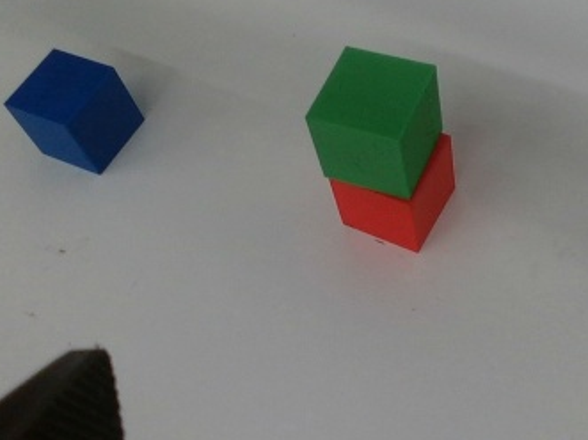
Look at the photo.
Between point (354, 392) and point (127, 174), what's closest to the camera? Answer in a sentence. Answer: Of point (354, 392) and point (127, 174), the lower depth value goes to point (354, 392).
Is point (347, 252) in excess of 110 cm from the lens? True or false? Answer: False
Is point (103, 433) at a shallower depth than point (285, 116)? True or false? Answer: True
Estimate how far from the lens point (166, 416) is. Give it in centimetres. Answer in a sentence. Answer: The z-distance from the camera to point (166, 416) is 41.3 cm.
